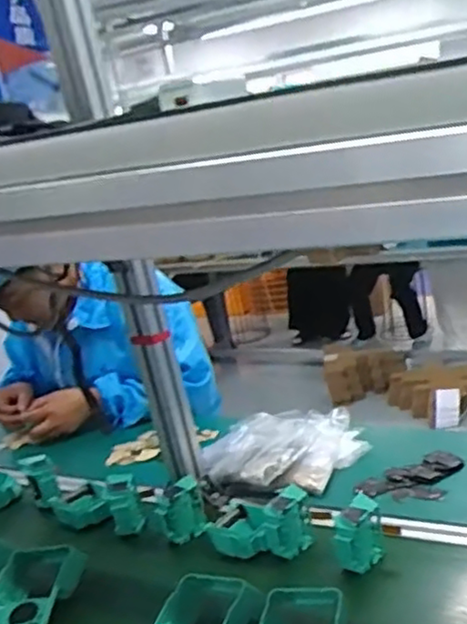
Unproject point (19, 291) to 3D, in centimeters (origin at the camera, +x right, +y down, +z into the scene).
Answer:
(-40.5, -1.5, 143.5)

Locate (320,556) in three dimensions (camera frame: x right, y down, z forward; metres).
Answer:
(0.115, 0.328, 0.833)

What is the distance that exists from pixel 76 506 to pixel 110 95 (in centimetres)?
58.2

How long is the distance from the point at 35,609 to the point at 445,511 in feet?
1.771

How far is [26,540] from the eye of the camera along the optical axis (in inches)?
45.44

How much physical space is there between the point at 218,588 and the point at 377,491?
31.1cm

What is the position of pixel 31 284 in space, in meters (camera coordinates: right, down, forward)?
(-0.384, -0.030, 1.443)

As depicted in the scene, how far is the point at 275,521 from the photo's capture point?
0.803m

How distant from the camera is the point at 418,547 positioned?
76.0 centimetres

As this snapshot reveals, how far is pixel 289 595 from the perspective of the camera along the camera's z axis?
2.233 feet

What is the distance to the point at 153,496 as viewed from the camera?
100.3 centimetres

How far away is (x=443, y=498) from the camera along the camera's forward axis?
886 mm

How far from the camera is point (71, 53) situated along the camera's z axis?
0.887 metres

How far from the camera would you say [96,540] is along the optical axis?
3.202 ft

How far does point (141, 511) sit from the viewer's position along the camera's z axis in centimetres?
99.5

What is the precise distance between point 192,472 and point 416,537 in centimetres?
37.1
